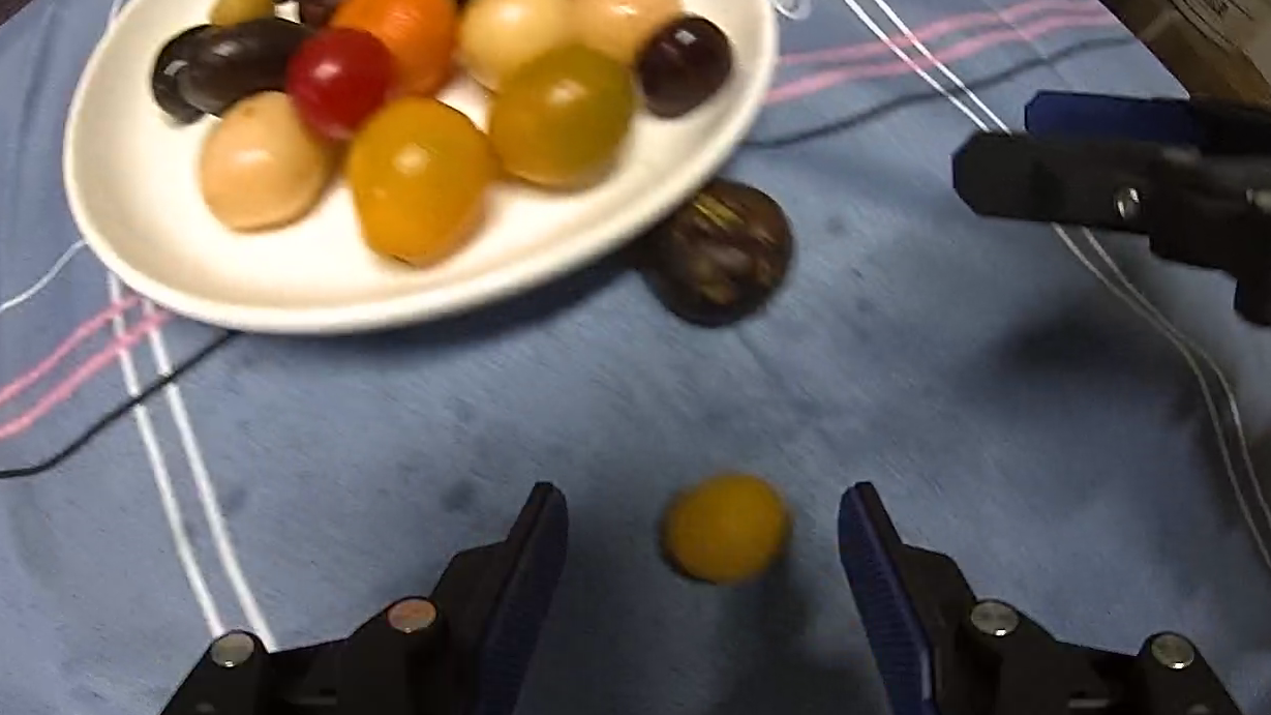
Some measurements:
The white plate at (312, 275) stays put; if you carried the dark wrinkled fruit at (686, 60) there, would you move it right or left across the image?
left

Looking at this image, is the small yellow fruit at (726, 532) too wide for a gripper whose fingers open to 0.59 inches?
yes

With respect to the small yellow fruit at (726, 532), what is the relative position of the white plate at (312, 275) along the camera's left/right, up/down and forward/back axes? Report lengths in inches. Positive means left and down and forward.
(4.3, -2.3, 0.4)

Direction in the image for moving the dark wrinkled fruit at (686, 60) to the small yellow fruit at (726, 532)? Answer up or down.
down

